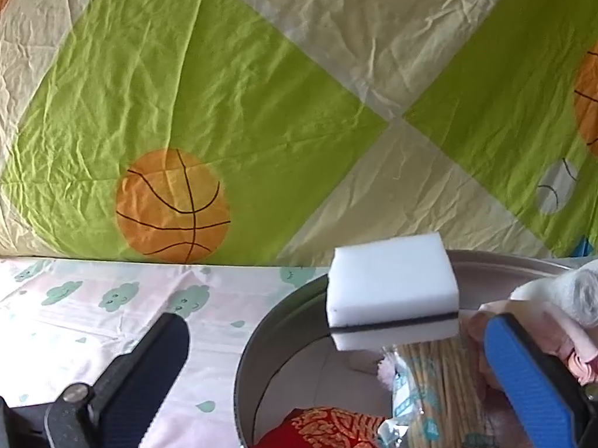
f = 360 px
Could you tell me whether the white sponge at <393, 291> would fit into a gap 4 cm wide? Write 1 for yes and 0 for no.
0
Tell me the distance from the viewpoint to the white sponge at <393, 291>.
It's 14.8 cm away.
